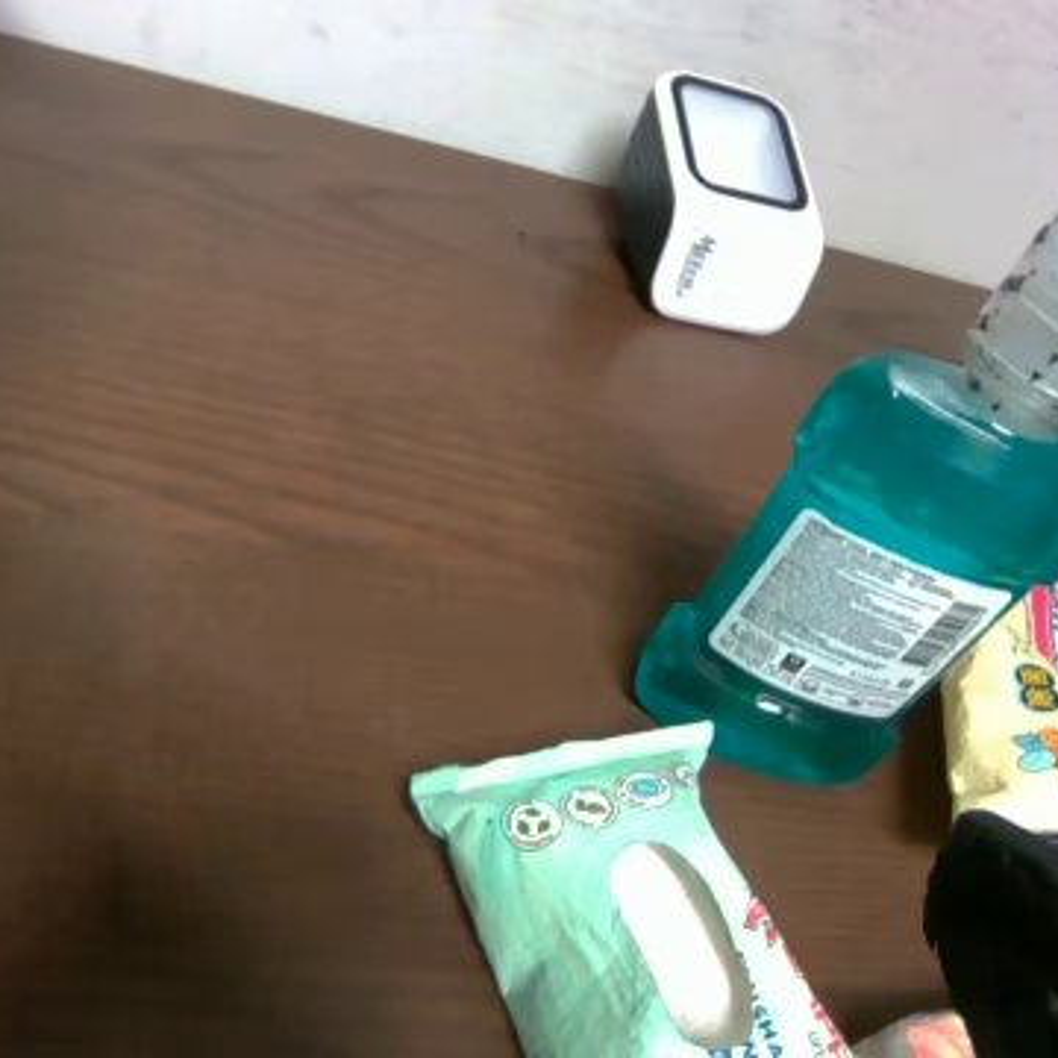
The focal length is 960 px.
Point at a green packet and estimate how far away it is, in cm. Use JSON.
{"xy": [645, 968], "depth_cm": 20.3}
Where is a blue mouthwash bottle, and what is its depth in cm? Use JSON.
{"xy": [944, 501], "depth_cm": 22.2}
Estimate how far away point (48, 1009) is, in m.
0.20
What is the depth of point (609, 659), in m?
0.31
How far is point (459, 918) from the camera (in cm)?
23.7
